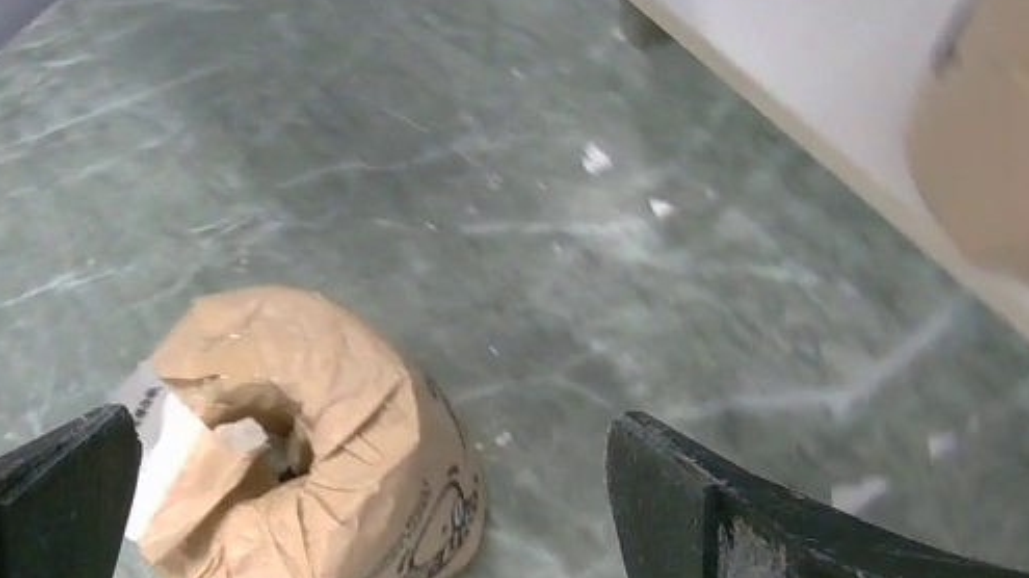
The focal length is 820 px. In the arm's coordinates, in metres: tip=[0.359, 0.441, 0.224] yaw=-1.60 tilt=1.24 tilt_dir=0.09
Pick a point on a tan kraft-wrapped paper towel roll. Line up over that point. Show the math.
Tan kraft-wrapped paper towel roll: pixel (379, 520)
Going straight down, the gripper lands at: (551, 527)
Error right in the image: about -0.035 m
Error up in the image: about -0.008 m
Image right, in the arm's axes = (cos(yaw), sin(yaw)) = (cos(-1.60), sin(-1.60)) = (-0.029, -1.000)
Image up, in the arm's axes = (-sin(yaw), cos(yaw)) = (1.000, -0.029)
Move = error right * image right + error up * image up = -0.035 * (-0.029, -1.000) + (-0.008) * (1.000, -0.029) = (-0.007, 0.035) m
Goal = tip + move = (0.359, 0.441) + (-0.007, 0.035) = (0.352, 0.476) m
Distance to move = sqrt((-0.007)^2 + 0.035^2) = 0.036 m
Already lined up (within 0.02 m)? 0.036 >= 0.02, so no
